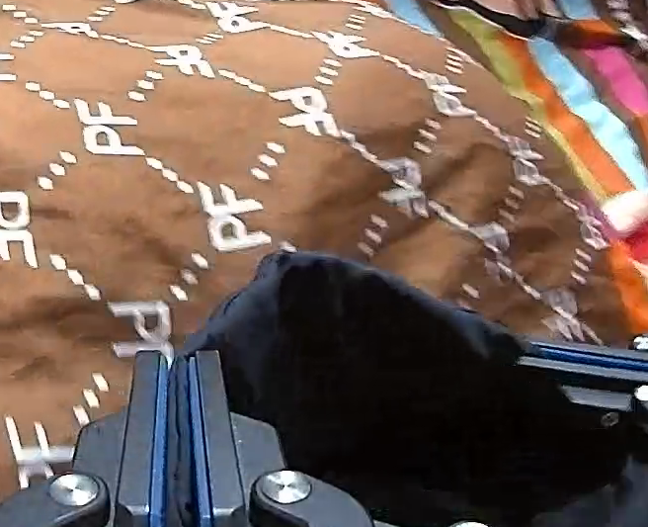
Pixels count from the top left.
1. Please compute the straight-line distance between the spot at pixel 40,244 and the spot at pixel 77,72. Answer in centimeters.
10.6
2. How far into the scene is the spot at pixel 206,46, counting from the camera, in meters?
0.332
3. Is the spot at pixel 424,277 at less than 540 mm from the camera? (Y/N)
Y
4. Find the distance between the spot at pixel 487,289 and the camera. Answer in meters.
0.350
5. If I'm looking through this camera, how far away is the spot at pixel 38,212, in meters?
0.235
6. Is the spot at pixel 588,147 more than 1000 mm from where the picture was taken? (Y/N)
N
